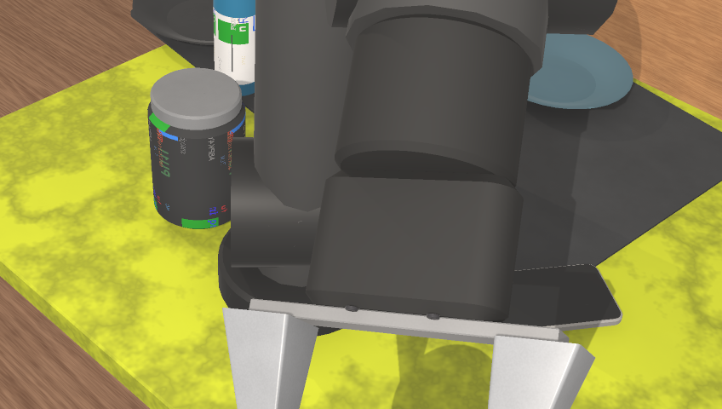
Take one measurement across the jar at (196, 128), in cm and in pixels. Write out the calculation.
True span ≈ 14.8 cm
Edges: (196, 68), (196, 228)
Span in the image = 228 - 68 = 160 px
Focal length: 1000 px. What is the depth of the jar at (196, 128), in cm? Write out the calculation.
Distance from the camera = focal length * true span / span in the image = 1000 * 14.8 / 160 = 92.5 cm
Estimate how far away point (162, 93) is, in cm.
87.9
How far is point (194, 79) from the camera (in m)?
0.90
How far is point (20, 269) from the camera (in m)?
0.88
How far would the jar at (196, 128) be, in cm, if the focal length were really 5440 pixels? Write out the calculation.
Distance from the camera = focal length * true span / span in the image = 5440 * 14.8 / 160 = 503.2 cm
